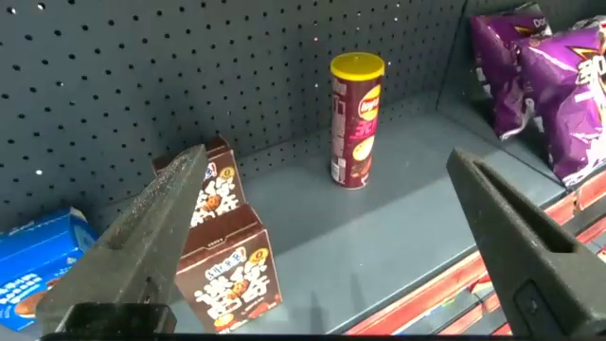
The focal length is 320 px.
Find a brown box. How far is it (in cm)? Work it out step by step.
Pixel: (225, 280)
Opposite edges: (181, 294), (270, 250)
Span in pixels = sqrt((270 - 181)**2 + (294 - 250)**2) = 99 px
True span ~ 8.4 cm
Depth = focal length * true span / span in pixels = 320 * 8.4 / 99 = 27.2 cm
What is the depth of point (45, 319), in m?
0.06
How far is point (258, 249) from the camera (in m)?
0.29
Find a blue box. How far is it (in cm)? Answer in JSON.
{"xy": [44, 245], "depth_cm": 35.1}
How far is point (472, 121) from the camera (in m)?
0.65
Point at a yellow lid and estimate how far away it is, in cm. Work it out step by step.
Pixel: (358, 66)
Opposite edges: (330, 66), (384, 66)
Span in pixels = 384 - 330 = 54 px
True span ~ 6.7 cm
Depth = focal length * true span / span in pixels = 320 * 6.7 / 54 = 39.7 cm
